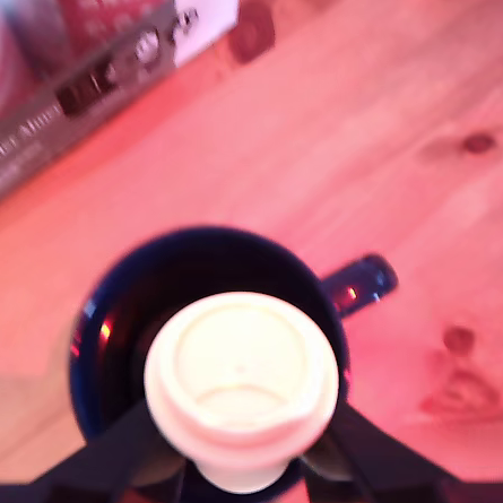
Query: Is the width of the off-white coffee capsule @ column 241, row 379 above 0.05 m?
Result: no
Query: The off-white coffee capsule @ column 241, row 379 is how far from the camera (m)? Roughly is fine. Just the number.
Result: 0.09
